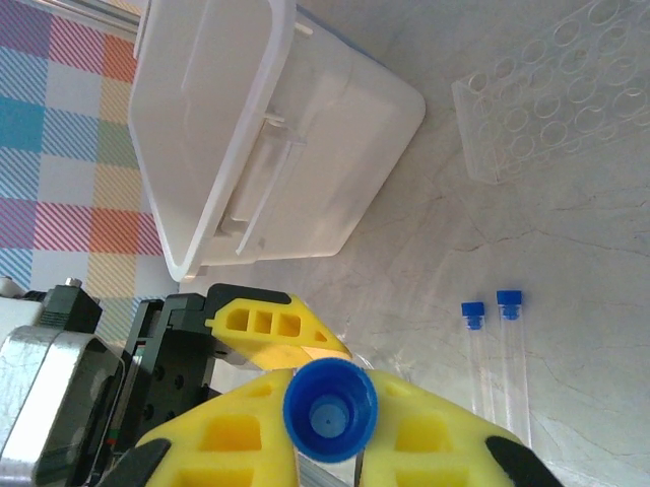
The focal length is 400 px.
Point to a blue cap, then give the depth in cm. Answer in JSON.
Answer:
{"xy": [330, 399], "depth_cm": 7.5}

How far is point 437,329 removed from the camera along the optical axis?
32.9 cm

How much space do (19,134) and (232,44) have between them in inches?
18.26

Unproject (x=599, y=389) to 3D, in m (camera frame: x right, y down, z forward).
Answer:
(0.168, 0.087, 0.237)

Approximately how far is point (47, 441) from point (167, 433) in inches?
2.77

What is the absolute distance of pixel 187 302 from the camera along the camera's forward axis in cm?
18.5

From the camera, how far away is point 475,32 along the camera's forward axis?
0.317m

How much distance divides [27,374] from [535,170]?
29.7 centimetres

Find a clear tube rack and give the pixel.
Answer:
(559,91)

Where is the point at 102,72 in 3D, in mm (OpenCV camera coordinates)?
(-430, -340, 780)

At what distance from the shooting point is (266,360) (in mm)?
201

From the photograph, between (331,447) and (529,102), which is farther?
(529,102)

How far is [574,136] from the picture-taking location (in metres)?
0.256

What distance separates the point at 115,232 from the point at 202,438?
82.1 centimetres

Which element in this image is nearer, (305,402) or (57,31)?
(305,402)

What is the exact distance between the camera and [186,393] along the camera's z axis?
0.613 feet

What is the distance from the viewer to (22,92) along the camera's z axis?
700 millimetres

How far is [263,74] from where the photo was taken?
232 mm

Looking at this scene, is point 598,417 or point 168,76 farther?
point 168,76
